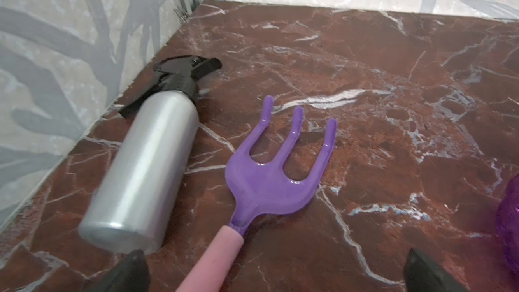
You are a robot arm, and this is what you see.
Q1. Ignoring horizontal offset, is the silver spray bottle down or up from the pink handle in the frame?
A1. up

Q2. With the silver spray bottle held still, would the gripper need to move right to line up with it?
A2. No

Q3. Is the claw hovering to the right of the pink handle?
A3. Yes

